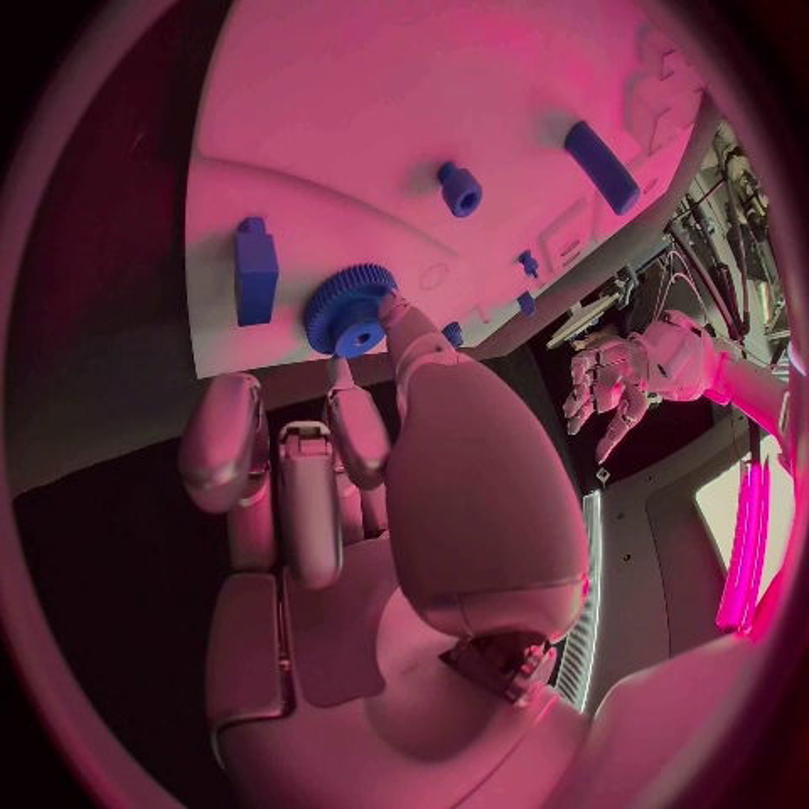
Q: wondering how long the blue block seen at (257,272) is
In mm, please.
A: approx. 32 mm
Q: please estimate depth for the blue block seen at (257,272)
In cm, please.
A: approx. 5.8 cm
